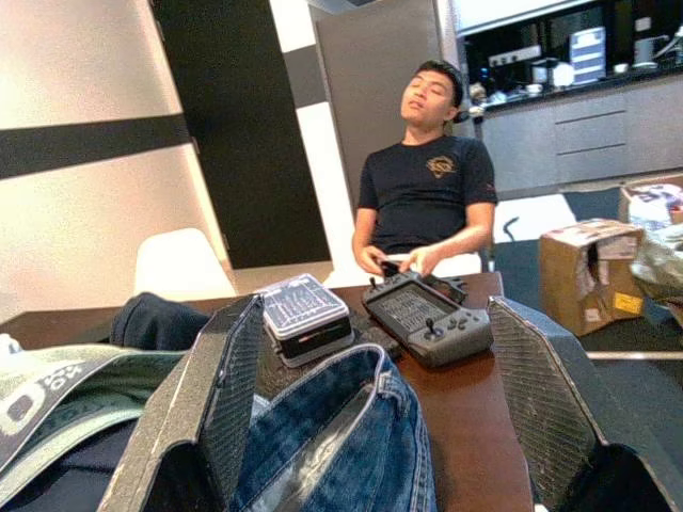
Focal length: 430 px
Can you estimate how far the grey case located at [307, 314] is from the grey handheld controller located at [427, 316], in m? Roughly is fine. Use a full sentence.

The segment joining the grey handheld controller located at [427, 316] and the grey case located at [307, 314] has a length of 0.14 m.

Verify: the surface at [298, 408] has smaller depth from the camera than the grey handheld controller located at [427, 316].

Yes.

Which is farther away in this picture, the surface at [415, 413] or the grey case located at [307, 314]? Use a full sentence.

When the surface at [415, 413] and the grey case located at [307, 314] are compared by camera distance, the farther is the grey case located at [307, 314].

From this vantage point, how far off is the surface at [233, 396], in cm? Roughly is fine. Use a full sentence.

The surface at [233, 396] sits 8 cm from the camera.

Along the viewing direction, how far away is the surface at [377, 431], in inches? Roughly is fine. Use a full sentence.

The surface at [377, 431] appears at a camera distance of 10 in.

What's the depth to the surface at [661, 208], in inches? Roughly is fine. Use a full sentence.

The surface at [661, 208] is at a depth of 61 in.

